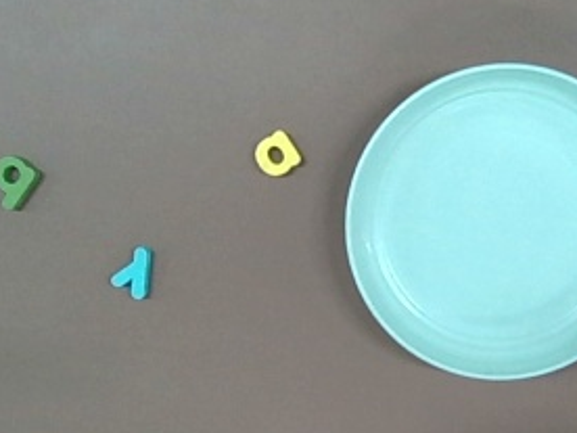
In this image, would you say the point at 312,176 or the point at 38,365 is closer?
the point at 312,176

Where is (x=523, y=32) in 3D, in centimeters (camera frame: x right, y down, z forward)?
(14.7, -11.5, 50.3)

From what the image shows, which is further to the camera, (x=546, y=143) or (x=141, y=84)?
(x=141, y=84)

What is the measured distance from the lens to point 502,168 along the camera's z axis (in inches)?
20.05

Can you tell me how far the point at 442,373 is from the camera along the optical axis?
53.6 centimetres

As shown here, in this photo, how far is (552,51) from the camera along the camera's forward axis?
50.2cm

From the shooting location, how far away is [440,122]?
0.509 meters

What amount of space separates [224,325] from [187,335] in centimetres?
2.7

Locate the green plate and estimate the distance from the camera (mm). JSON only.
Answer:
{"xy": [504, 218], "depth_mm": 513}

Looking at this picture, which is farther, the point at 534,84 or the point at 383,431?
the point at 383,431

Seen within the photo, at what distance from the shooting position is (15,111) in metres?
0.556

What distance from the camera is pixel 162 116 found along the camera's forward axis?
543mm

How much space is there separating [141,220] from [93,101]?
81mm

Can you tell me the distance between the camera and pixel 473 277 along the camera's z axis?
0.520 m

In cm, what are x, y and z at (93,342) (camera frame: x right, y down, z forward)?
(-13.2, 8.7, 56.9)

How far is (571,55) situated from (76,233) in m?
0.341

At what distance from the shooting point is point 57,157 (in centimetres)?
55.6

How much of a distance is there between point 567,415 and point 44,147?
391mm
